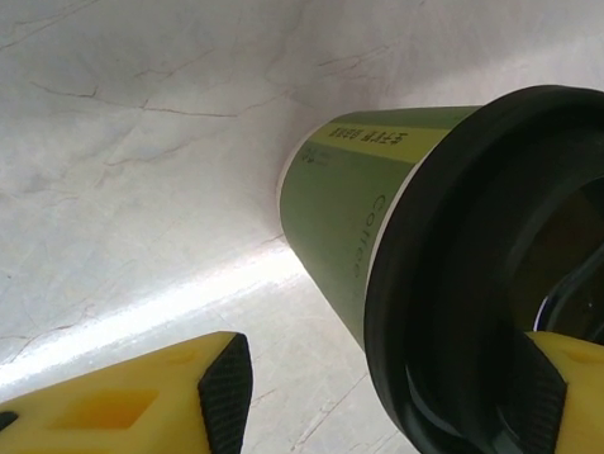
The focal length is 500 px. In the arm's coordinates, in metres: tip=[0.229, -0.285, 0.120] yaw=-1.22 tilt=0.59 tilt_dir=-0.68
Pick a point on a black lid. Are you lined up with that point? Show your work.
Black lid: at (534, 282)
Where the gripper would land: (379, 357)
Offset right in the image ~ 0.031 m
Offset up in the image ~ 0.011 m
Image right, in the arm's axes = (cos(yaw), sin(yaw)) = (cos(-1.22), sin(-1.22)) = (0.344, -0.939)
Image up, in the arm's axes = (-sin(yaw), cos(yaw)) = (0.939, 0.344)
Move = offset right * image right + offset up * image up = 0.031 * (0.344, -0.939) + 0.011 * (0.939, 0.344) = (0.021, -0.025) m
Goal = tip + move = (0.229, -0.285) + (0.021, -0.025) = (0.250, -0.310) m
Length of the move = sqrt(0.021**2 + (-0.025)**2) = 0.033 m
Lined up (within 0.02 m)? 0.033 >= 0.02, so no
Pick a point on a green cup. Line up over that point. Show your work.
Green cup: at (351, 206)
Where the gripper would land: (379, 357)
Offset right in the image ~ 0.010 m (measured parallel to the ground, though from here the point appears left of the landing spot)
Offset up in the image ~ 0.021 m
Image right, in the arm's axes = (cos(yaw), sin(yaw)) = (cos(-1.22), sin(-1.22)) = (0.344, -0.939)
Image up, in the arm's axes = (-sin(yaw), cos(yaw)) = (0.939, 0.344)
Move = offset right * image right + offset up * image up = 0.010 * (0.344, -0.939) + 0.021 * (0.939, 0.344) = (0.023, -0.002) m
Goal = tip + move = (0.229, -0.285) + (0.023, -0.002) = (0.252, -0.287) m
Length of the move = sqrt(0.023**2 + (-0.002)**2) = 0.023 m
Lined up before the move (within 0.02 m)? 0.023 >= 0.02, so no
